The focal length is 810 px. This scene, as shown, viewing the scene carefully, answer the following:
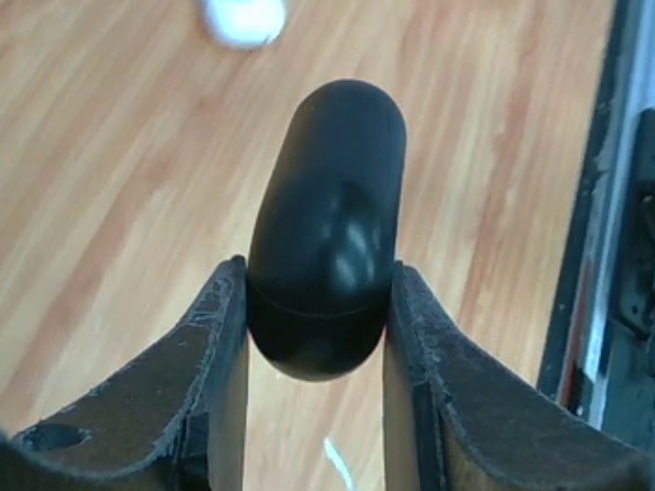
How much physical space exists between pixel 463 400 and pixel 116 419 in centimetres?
3.7

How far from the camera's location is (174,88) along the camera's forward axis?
1.381 ft

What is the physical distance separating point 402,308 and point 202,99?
0.328m

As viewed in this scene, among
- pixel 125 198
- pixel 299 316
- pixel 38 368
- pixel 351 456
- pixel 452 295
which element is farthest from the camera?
pixel 452 295

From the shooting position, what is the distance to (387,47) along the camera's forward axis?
51.7 centimetres

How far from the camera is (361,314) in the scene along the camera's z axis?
5.04 inches

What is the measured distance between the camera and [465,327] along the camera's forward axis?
48.3cm

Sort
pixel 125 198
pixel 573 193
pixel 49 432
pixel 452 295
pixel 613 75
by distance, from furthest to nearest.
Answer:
pixel 613 75
pixel 573 193
pixel 452 295
pixel 125 198
pixel 49 432

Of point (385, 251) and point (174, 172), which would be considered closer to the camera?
point (385, 251)

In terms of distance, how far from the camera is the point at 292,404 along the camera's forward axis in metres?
0.406

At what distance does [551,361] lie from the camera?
0.520 m

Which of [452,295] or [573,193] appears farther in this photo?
[573,193]

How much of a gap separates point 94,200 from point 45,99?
0.177 ft

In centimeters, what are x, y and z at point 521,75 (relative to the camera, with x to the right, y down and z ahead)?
(14.2, -12.5, 58.4)

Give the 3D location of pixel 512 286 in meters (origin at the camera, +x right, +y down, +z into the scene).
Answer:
(0.117, 0.025, 0.515)

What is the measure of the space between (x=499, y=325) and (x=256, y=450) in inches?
7.17

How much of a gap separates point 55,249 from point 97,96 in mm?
82

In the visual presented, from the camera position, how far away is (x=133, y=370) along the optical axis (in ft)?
0.318

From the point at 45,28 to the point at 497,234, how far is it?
0.298m

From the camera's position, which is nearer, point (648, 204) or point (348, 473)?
point (348, 473)

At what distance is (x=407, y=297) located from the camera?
126 millimetres

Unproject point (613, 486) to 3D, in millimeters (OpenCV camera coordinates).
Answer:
(14, 12, 41)

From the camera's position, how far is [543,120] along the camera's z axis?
584 millimetres
